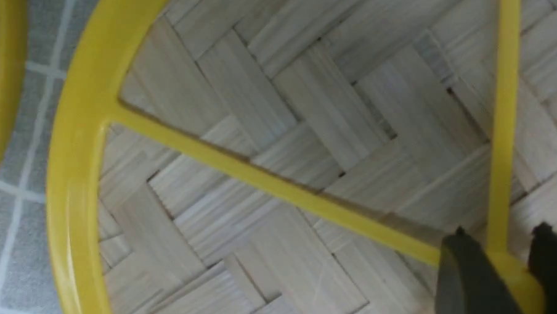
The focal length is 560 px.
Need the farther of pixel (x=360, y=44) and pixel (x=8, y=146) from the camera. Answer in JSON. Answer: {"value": "pixel (x=8, y=146)"}
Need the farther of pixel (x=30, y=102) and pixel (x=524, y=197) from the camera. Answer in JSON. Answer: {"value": "pixel (x=30, y=102)"}
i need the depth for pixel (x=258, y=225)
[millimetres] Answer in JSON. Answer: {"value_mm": 154}
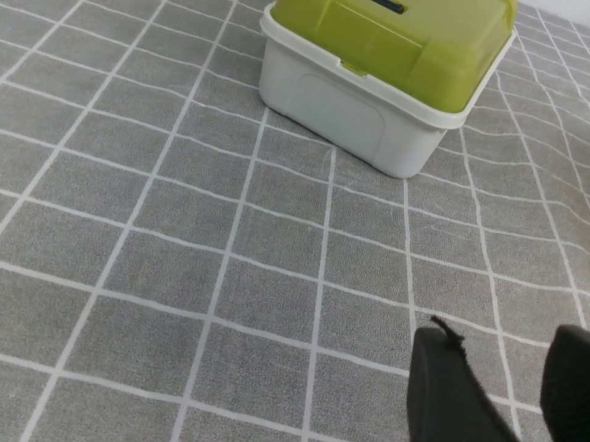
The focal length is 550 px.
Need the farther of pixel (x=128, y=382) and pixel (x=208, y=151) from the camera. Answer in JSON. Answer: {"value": "pixel (x=208, y=151)"}
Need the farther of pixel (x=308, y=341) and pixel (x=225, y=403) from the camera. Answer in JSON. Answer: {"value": "pixel (x=308, y=341)"}
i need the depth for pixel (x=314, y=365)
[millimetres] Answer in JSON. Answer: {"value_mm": 286}
